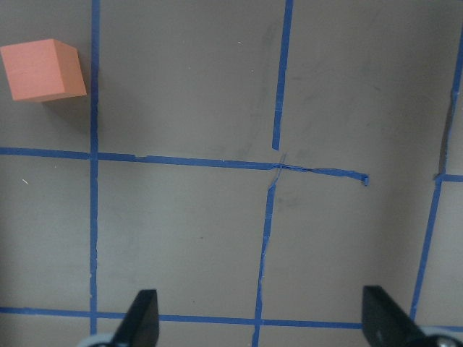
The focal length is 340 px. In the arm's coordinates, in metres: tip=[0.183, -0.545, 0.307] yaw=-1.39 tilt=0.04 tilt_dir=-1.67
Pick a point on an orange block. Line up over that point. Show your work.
Orange block: pixel (44, 72)
Going straight down, the gripper lands at: (234, 190)
Error right in the image ~ -0.213 m
Error up in the image ~ 0.152 m
Image right, in the arm's axes = (cos(yaw), sin(yaw)) = (cos(-1.39), sin(-1.39)) = (0.180, -0.984)
Image up, in the arm's axes = (-sin(yaw), cos(yaw)) = (0.984, 0.180)
Move = error right * image right + error up * image up = -0.213 * (0.180, -0.984) + 0.152 * (0.984, 0.180) = (0.111, 0.237) m
New position = tip + move = (0.183, -0.545) + (0.111, 0.237) = (0.294, -0.308) m
Length of the move = sqrt(0.111**2 + 0.237**2) = 0.262 m
Lined up to begin with (within 0.02 m)? 0.262 >= 0.02, so no
